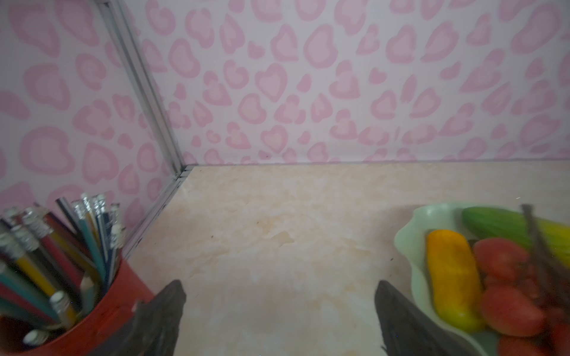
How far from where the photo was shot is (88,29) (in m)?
0.370

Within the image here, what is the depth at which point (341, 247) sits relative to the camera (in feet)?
1.090

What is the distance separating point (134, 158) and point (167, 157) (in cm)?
10.2

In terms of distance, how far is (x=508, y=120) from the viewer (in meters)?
0.458

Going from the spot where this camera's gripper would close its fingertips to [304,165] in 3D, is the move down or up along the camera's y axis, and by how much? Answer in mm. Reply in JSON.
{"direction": "up", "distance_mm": 80}

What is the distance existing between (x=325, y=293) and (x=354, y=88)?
399 millimetres

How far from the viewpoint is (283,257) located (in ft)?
1.075

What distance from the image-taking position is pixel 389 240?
0.335 metres

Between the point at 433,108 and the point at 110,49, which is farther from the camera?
the point at 433,108

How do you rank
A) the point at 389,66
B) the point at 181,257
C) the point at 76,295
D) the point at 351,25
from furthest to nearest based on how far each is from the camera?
the point at 389,66, the point at 351,25, the point at 181,257, the point at 76,295

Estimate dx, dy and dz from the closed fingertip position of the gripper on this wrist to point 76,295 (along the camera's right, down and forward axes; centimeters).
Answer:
(-18.8, 5.2, 9.1)

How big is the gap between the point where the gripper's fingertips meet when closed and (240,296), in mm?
228

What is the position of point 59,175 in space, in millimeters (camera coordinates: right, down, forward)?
(-362, -2, 328)

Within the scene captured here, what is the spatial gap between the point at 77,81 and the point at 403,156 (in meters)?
0.722

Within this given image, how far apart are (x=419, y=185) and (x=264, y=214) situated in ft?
1.121

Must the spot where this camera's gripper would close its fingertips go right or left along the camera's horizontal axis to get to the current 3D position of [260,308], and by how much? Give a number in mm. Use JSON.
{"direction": "left", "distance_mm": 25}

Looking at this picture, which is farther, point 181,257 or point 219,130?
point 219,130

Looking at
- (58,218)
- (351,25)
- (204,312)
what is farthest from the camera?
(351,25)

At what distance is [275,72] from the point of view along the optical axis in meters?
0.452

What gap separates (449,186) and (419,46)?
0.276 metres

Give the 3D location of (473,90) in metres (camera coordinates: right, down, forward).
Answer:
(0.423, -0.177, 0.432)

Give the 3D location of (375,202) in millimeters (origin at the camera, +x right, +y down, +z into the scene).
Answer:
(195, 47, 405)

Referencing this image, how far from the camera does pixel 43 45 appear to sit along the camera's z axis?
30.8cm

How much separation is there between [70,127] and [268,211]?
37.4cm

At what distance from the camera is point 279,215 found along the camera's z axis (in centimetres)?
39.9

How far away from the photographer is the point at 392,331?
0.081m
